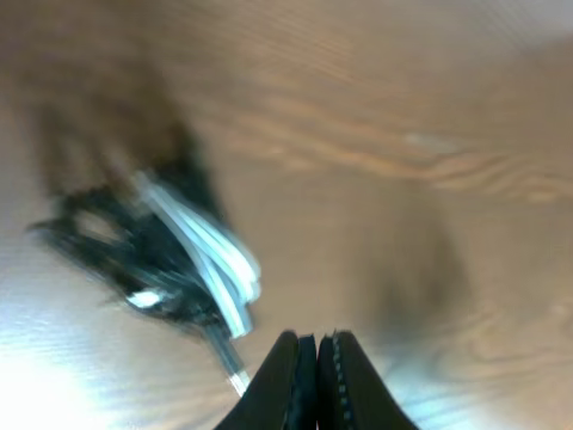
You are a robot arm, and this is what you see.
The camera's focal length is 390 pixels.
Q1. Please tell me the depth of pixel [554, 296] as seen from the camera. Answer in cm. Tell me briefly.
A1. Its depth is about 59.9 centimeters.

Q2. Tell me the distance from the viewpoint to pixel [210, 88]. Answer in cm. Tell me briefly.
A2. 26.5 centimeters, roughly.

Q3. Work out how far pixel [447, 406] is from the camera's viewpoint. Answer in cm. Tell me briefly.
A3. Pixel [447, 406] sits about 43.7 centimeters away.

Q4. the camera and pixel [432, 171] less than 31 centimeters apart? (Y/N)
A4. N

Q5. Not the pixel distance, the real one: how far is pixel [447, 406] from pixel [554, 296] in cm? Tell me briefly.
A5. Straight line: 31.3 centimeters.

